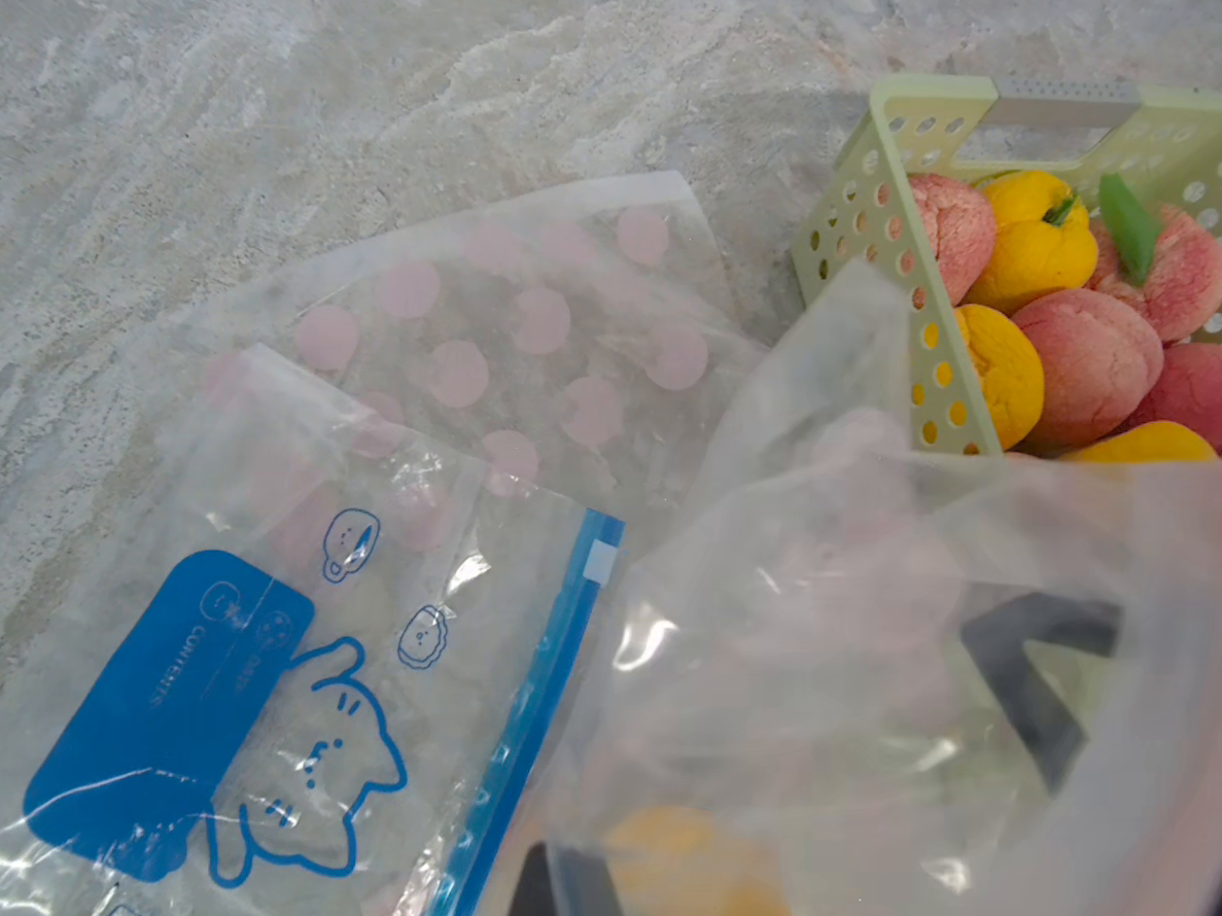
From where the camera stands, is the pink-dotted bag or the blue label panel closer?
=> The blue label panel.
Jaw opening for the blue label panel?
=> Around 0.047 meters.
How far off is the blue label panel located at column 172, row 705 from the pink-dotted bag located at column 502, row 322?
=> Around 0.178 meters.
